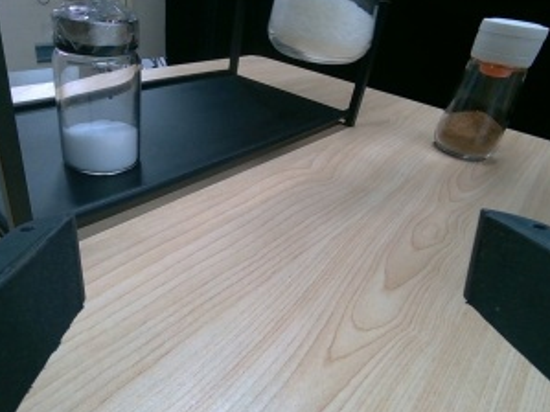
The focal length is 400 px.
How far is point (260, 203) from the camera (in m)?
0.307
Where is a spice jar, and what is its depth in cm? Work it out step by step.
Position in the image: (490, 87)
Edges: (456, 158), (518, 20)
Apparent span = √((518 − 456)² + (158 − 20)²) = 151 px
True span ≈ 14.3 cm
Depth = focal length × true span / apparent span = 400 × 14.3 / 151 = 37.9 cm
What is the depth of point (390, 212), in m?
0.320
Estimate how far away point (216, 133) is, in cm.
39.5
